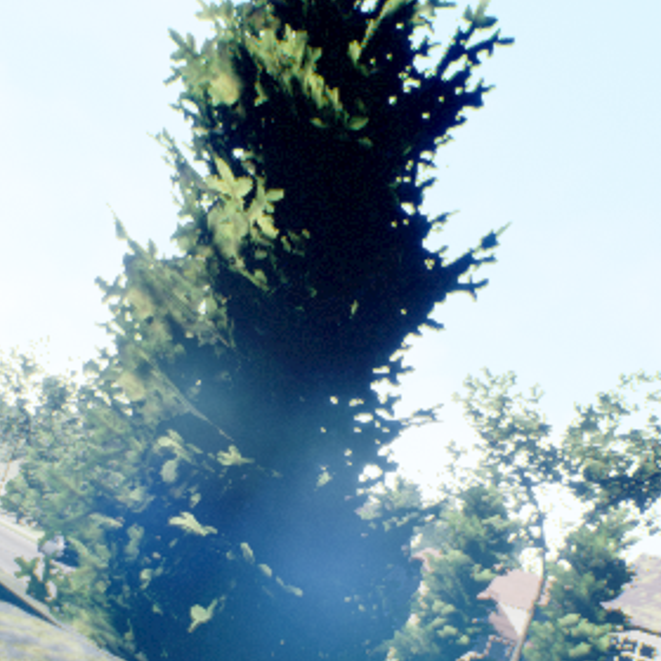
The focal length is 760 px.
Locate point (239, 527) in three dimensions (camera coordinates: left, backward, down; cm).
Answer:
(134, -1070, 290)

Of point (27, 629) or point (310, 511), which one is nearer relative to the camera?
point (27, 629)

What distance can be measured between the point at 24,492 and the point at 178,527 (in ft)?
230

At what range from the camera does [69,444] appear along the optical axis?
71.4 meters

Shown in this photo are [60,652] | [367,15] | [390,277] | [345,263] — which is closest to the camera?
[60,652]

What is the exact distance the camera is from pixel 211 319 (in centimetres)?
1032

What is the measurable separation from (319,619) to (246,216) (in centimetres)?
512

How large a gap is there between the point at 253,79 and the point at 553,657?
2451 centimetres

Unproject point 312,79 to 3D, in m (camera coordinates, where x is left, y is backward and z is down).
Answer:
(0.27, -9.55, -2.82)

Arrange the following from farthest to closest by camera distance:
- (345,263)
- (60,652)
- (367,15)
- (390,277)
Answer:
(367,15), (345,263), (390,277), (60,652)

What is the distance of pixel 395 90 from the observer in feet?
37.3

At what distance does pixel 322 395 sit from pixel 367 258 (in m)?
1.97

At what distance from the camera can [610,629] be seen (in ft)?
90.1

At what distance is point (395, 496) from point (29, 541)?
114ft

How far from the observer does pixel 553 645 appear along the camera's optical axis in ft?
88.4

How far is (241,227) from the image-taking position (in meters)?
9.75

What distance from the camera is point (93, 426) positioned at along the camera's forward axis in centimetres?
1089

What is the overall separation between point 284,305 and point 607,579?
77.8 ft

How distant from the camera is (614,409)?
4714 cm

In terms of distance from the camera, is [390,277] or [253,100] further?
[253,100]

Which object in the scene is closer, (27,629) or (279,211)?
(27,629)

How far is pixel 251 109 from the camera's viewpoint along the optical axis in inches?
402

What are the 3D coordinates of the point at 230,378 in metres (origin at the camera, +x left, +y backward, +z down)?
(1.33, -9.81, 0.66)
